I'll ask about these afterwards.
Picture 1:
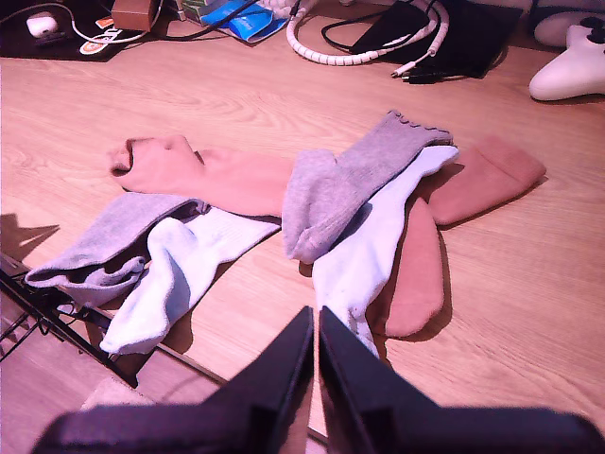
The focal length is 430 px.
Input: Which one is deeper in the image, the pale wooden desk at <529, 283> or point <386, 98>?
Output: That's point <386, 98>.
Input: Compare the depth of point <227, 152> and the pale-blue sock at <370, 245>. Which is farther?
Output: Farther: point <227, 152>
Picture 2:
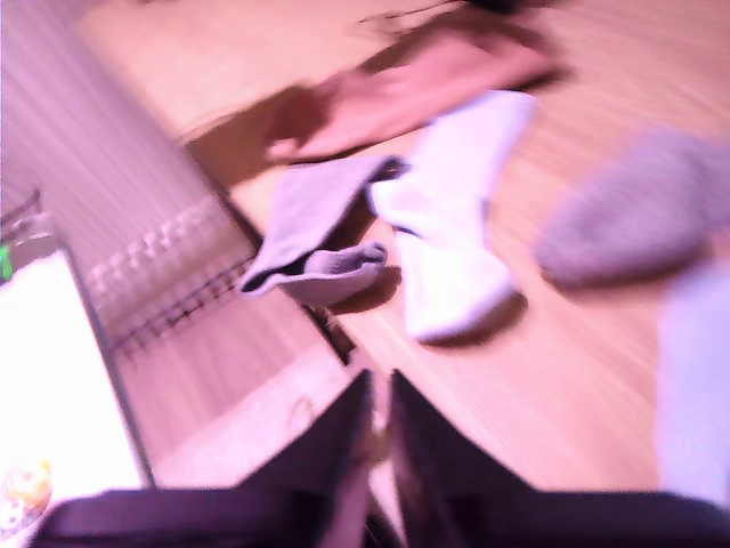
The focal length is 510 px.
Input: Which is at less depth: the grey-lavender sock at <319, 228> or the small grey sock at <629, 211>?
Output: The small grey sock, I think.
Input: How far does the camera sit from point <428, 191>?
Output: It's 15.2 inches away.
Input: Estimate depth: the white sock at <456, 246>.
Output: Estimated at 13.7 inches.
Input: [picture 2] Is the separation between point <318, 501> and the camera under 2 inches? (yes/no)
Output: No.
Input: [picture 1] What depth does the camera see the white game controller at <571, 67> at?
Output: 17.3 inches.
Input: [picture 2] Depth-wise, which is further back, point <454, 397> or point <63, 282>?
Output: Point <63, 282>, by depth.
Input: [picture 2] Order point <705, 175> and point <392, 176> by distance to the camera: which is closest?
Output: point <705, 175>
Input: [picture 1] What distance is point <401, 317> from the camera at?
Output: It's 12.0 inches away.
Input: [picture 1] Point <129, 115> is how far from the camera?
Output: It's about 22.0 inches away.
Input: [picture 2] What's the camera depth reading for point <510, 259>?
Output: Estimated at 12.9 inches.
